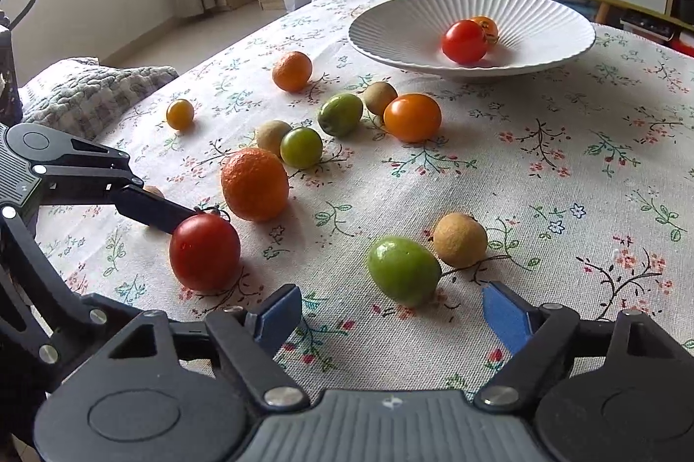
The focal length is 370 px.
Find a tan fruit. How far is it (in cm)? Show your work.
Pixel: (460, 240)
Opposite edges: (432, 241), (488, 241)
Apparent size = 488 − 432 = 56 px
Real size ≈ 2.5 cm
Distance from the camera = focal length × real size ÷ apparent size = 370 × 2.5 ÷ 56 = 16.5 cm
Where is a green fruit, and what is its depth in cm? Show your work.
Pixel: (404, 270)
Opposite edges: (370, 246), (435, 292)
Apparent size = √((435 − 370)² + (292 − 246)²) = 80 px
Real size ≈ 3.4 cm
Distance from the camera = focal length × real size ÷ apparent size = 370 × 3.4 ÷ 80 = 15.7 cm
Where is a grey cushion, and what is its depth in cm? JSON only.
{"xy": [88, 92], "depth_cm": 32.4}
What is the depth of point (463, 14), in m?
0.332
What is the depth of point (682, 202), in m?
0.172
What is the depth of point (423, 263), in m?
0.150
